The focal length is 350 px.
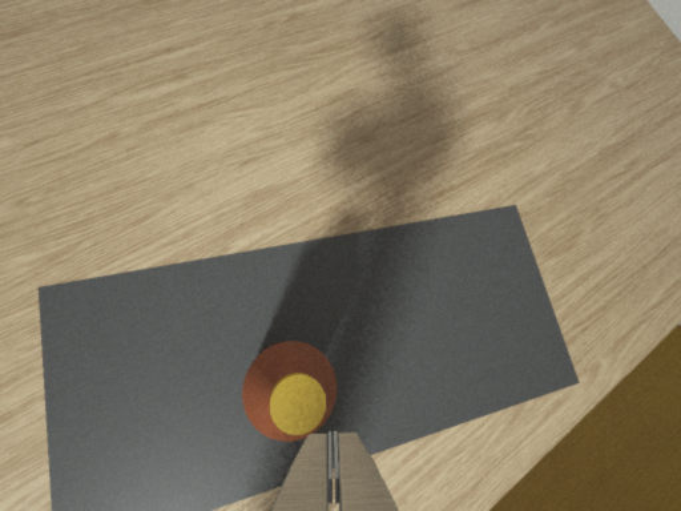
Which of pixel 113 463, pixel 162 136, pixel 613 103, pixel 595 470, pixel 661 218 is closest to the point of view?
pixel 113 463

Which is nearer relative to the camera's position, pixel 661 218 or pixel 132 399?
pixel 132 399

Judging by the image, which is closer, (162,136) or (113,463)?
(113,463)

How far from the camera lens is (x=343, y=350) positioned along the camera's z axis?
40.1 centimetres

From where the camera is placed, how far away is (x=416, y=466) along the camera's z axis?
0.386 m

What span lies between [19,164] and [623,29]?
3.213 ft

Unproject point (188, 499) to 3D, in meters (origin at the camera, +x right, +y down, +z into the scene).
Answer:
(-0.148, 0.237, 0.336)

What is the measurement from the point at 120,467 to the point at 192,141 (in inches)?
14.07

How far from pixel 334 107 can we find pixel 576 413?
51.2 centimetres

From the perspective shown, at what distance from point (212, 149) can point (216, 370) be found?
26.2 cm

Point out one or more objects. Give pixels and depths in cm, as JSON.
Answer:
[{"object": "bottle", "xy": [291, 393], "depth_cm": 18.5}]

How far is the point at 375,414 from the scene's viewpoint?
0.390 m

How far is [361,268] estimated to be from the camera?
0.429 metres

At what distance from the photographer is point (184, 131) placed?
0.427m

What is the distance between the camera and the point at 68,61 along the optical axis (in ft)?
1.375

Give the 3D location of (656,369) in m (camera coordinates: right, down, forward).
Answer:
(0.771, 0.278, 0.844)

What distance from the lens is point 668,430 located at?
26.38 inches

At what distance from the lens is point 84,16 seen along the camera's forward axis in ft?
1.436
